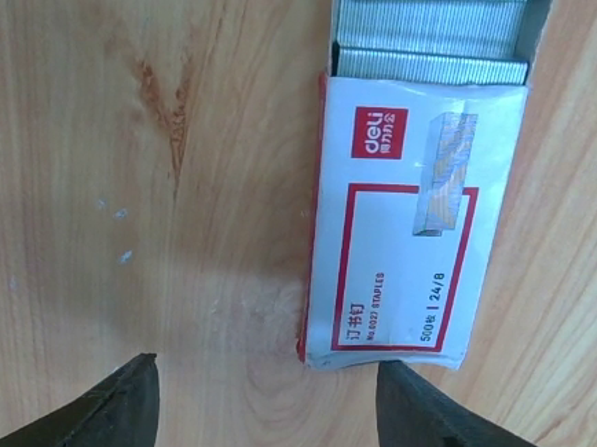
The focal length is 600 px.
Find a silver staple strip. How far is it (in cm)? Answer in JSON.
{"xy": [365, 63], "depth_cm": 10.9}
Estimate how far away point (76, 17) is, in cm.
11.4
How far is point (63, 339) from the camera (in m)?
0.154
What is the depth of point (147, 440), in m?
0.136
